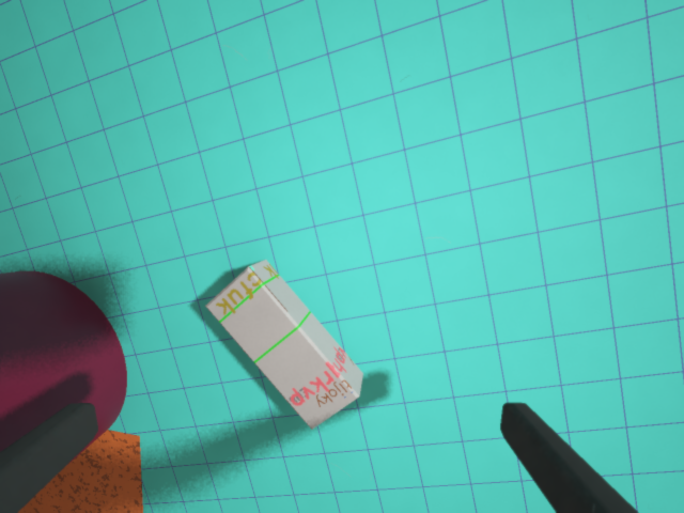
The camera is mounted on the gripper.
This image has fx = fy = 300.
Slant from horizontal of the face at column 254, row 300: 0 degrees
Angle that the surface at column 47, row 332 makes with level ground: 87 degrees
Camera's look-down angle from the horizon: 78 degrees
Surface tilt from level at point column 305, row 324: 89 degrees
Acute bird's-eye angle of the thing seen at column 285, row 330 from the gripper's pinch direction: 49 degrees
